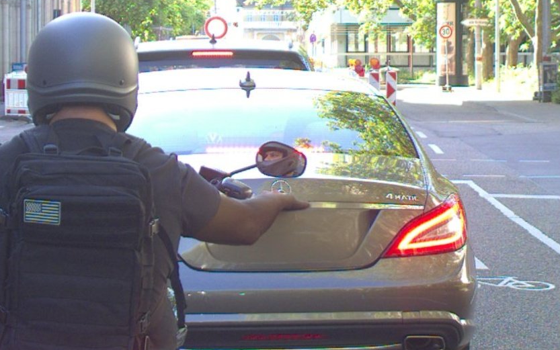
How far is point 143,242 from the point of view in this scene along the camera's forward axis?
488cm

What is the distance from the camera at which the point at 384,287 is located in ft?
30.0

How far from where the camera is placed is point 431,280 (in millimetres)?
9242

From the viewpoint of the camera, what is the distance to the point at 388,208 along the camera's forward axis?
30.4 feet

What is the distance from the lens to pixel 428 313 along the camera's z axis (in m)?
9.18

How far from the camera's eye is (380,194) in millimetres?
9200

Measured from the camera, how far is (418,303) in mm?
9170
